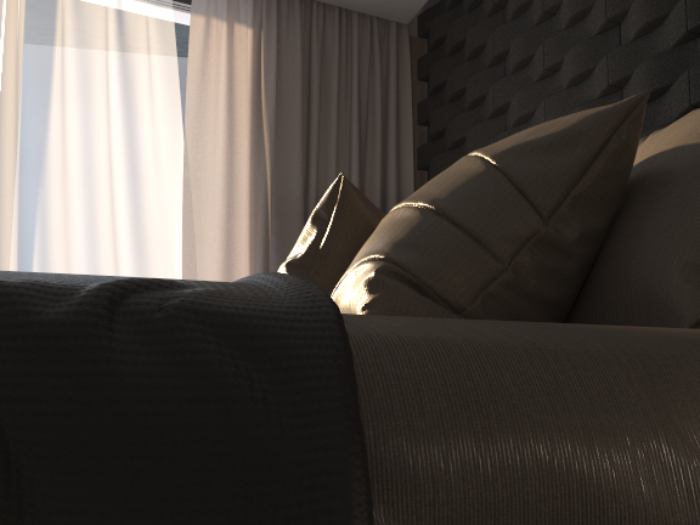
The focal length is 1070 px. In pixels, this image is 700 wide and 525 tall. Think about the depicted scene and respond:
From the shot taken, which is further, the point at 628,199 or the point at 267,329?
the point at 628,199

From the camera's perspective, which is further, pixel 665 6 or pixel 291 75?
pixel 291 75

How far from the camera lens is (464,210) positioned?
156 centimetres

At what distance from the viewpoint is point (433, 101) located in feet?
14.9

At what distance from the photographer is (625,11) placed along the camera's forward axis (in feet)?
9.92

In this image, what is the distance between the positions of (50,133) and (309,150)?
3.29ft

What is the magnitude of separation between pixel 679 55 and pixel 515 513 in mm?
2239

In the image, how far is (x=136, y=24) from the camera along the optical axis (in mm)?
4294

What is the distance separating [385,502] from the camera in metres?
0.74

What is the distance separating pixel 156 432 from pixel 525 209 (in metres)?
0.95

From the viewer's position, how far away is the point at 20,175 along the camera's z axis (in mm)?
4047

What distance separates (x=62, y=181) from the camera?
13.3ft

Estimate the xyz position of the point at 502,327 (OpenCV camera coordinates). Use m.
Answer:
(0.13, 0.06, 0.91)

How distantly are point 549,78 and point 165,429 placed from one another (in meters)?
3.01

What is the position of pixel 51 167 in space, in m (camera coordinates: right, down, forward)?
(-1.06, -0.34, 4.05)

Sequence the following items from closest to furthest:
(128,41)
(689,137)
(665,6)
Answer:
(689,137) → (665,6) → (128,41)

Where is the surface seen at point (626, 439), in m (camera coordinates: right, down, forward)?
(0.21, 0.14, 0.79)

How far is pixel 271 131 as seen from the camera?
14.4 ft

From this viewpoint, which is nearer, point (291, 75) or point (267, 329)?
point (267, 329)

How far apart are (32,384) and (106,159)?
11.7 feet

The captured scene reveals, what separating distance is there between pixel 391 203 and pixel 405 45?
0.75 m

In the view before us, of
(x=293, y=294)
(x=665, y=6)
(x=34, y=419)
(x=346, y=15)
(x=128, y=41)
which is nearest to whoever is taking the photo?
(x=34, y=419)

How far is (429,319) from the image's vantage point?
3.11ft
